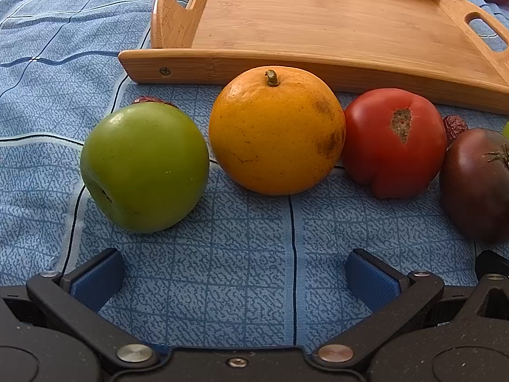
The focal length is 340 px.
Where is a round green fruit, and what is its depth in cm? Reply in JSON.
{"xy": [145, 156], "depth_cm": 12.6}
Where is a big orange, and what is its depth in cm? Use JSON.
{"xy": [278, 122], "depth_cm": 14.2}
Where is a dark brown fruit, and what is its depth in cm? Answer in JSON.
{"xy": [487, 180], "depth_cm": 13.3}
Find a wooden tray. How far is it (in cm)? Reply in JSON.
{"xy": [365, 31], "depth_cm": 28.3}
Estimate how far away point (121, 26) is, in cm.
28.3
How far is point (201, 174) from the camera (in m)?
0.146
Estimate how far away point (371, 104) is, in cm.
16.7
